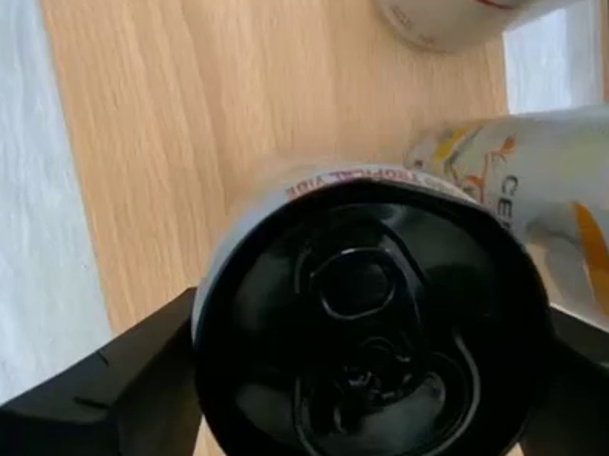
Say whether the point at (x=114, y=359) is located less than 20 cm from the camera that shot this.

Yes.

Where along the depth axis is the point at (x=503, y=73), counting from the camera, in cm?

23.3

If I'm looking through this camera, how far away is the point at (x=299, y=439), in cm?

8.1

Is the point at (x=540, y=48) in excess of 50 cm from the lens?

No.

